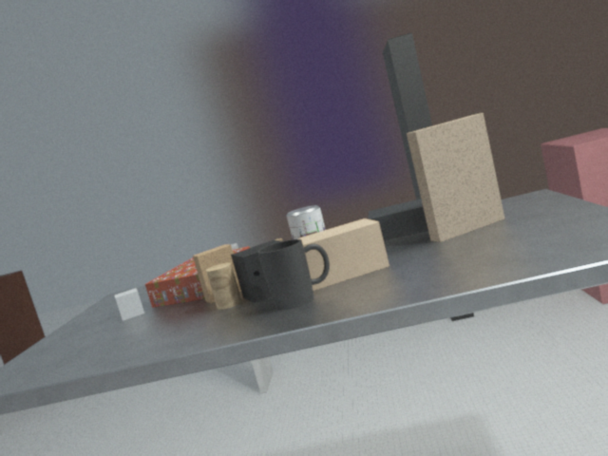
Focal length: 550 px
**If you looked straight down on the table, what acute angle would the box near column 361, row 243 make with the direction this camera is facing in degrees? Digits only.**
78

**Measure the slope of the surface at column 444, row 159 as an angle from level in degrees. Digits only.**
90

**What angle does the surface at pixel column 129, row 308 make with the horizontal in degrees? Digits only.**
90

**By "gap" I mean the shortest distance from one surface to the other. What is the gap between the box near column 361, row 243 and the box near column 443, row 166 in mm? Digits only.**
125

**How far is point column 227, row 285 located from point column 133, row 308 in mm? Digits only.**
247

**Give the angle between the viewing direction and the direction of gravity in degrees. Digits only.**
81

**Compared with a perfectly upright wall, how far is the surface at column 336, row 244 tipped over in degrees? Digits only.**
0

